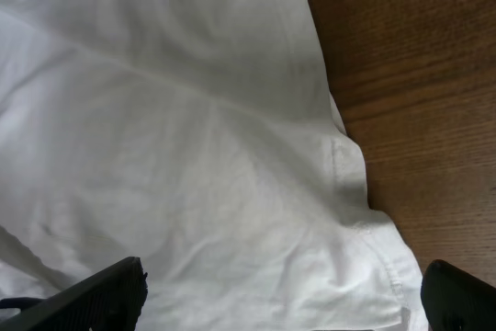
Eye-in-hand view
How far must you still advance to be level with the white cloth at <177, 161>?
Options: 0.15 meters | 0.32 meters

0.15 meters

Relative to my fingertips, how far to the side is the white cloth at <177, 161>?
Options: right by 0.09 meters | left by 0.09 meters

left by 0.09 meters

